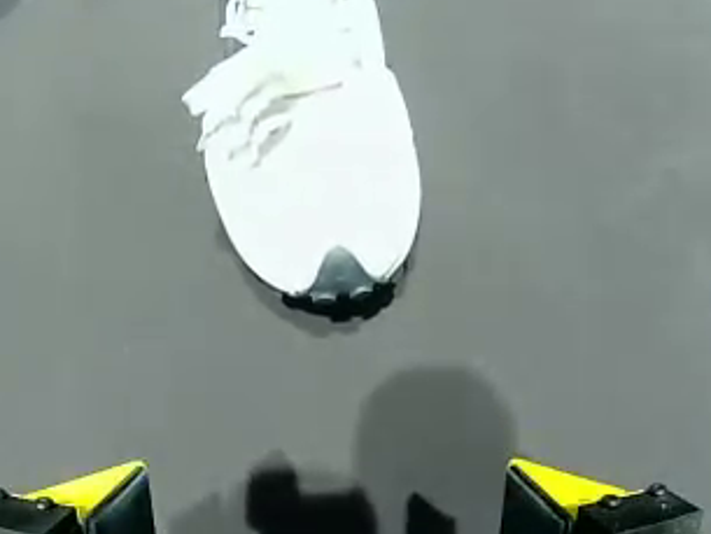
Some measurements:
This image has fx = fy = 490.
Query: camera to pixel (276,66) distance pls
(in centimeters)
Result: 20.7 centimeters
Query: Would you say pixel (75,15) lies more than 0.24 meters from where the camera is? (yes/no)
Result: yes
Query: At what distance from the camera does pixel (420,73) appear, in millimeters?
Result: 307 millimeters
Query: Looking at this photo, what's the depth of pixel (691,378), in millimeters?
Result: 223 millimeters
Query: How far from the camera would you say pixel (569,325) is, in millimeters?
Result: 237 millimeters
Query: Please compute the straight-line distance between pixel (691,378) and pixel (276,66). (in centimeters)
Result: 26.8 centimeters
